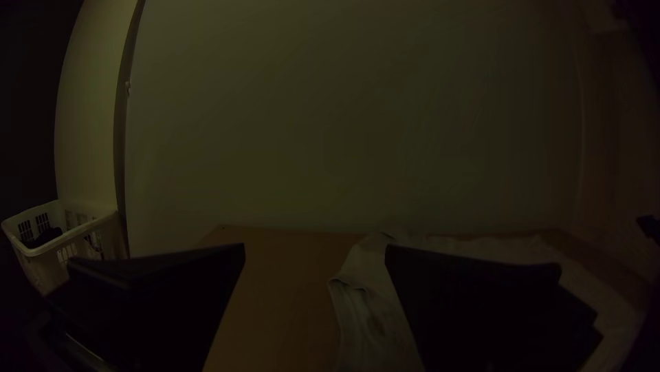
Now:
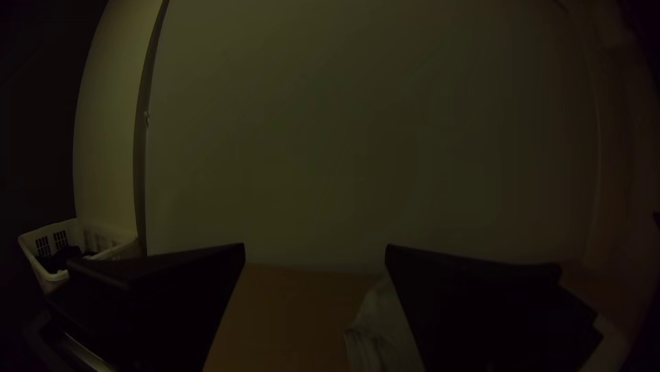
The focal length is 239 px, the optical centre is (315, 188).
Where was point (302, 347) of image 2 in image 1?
[284, 299]
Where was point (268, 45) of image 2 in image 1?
[249, 11]
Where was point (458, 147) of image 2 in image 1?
[438, 105]
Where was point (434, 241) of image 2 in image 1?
[418, 200]
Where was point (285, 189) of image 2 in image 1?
[264, 147]
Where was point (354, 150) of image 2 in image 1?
[333, 106]
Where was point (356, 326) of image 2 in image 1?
[341, 278]
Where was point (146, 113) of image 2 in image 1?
[127, 83]
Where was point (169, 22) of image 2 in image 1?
out of view
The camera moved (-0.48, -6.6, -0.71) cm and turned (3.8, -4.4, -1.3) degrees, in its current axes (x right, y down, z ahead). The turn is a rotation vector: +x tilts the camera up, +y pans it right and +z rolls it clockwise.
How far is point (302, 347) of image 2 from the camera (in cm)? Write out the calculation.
In image 1: (284, 299)
Lens distortion: too large to triangulate
Depth by eye ≈ 29.2 cm
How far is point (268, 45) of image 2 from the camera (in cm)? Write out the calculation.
In image 1: (249, 11)
Lens distortion: too large to triangulate
Depth by eye ≈ 50.7 cm
